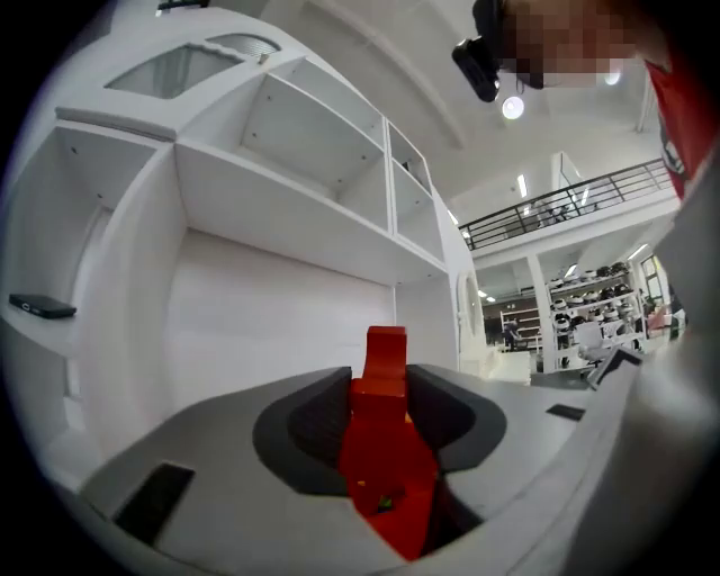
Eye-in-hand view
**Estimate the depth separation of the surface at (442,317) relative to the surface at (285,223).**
9.9 inches

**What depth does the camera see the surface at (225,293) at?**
11.8 inches

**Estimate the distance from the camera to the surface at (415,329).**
22.5 inches

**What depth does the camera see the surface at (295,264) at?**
16.5 inches

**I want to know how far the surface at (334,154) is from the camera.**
16.2 inches

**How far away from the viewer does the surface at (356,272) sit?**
19.3 inches

